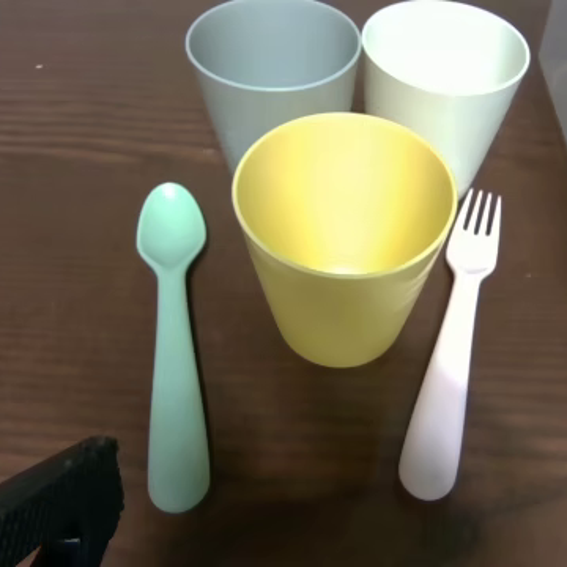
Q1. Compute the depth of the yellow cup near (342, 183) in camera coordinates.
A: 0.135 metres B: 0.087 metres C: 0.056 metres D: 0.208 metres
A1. D

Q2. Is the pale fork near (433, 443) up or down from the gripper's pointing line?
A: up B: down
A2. B

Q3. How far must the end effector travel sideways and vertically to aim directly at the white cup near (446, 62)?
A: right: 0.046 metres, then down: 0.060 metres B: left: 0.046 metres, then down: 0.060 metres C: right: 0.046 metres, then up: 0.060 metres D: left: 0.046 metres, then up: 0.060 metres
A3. C

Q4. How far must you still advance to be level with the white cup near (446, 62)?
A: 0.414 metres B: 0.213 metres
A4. B

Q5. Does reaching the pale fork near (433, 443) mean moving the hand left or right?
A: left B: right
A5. B

